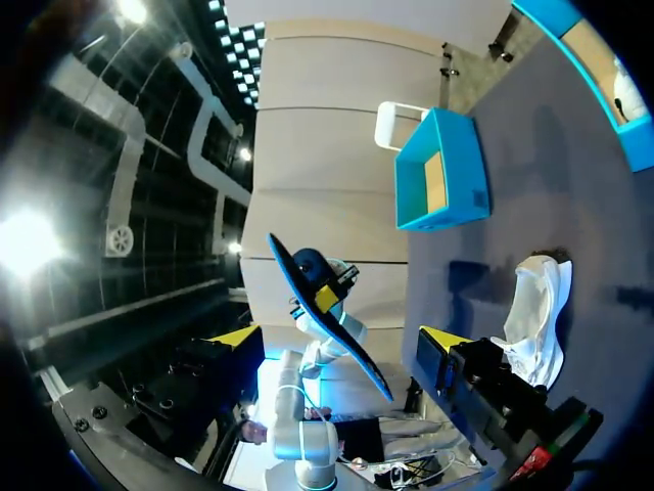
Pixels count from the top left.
[request] What is the distance between the camera and point (334, 196)?
[reply] 1.95 m.
[request] What is the distance between the camera and point (394, 249)?
[reply] 1.84 m.
[request] What is the distance between the camera and point (388, 105)?
[reply] 1.48 m.
[request] What is the distance between the camera and point (492, 260)?
[reply] 0.44 m.
[request] What is the distance between the camera and point (387, 339)?
[reply] 2.12 m.
[request] What is the distance between the camera and point (469, 335)?
[reply] 0.50 m.
